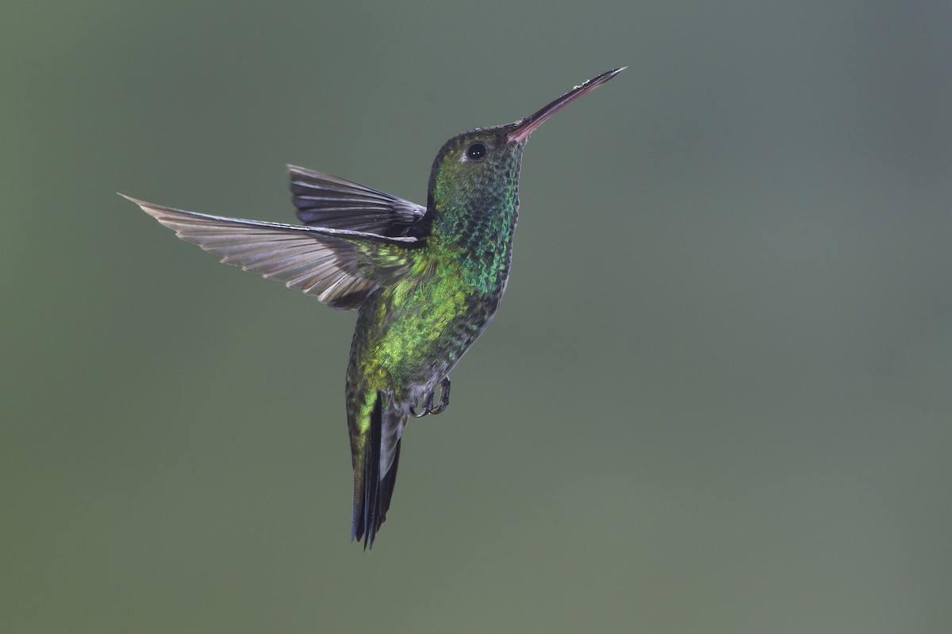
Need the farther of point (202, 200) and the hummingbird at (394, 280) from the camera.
point (202, 200)
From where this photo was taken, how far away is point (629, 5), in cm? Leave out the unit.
30.8
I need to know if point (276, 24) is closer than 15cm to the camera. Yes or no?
no
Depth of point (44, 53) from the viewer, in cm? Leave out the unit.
30.5
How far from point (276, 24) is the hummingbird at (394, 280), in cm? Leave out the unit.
10.9
